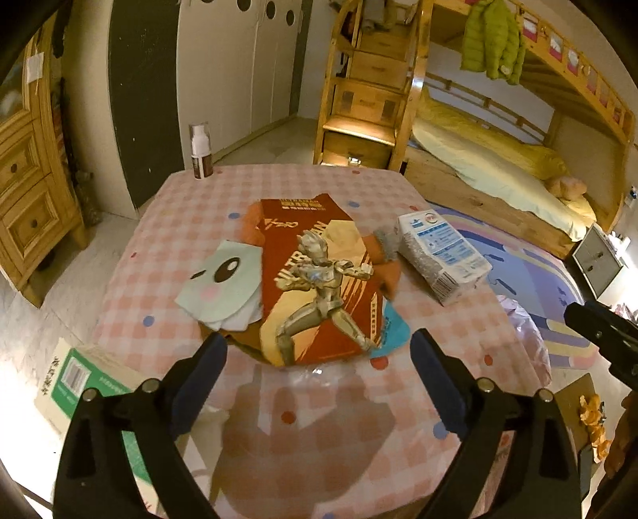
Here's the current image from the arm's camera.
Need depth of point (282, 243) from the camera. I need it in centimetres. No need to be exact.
18 cm

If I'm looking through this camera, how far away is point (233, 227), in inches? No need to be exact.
11 in

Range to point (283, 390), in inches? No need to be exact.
6 in

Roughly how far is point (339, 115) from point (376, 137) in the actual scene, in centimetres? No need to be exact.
41 cm

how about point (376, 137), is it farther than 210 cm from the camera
no

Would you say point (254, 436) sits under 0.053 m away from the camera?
no

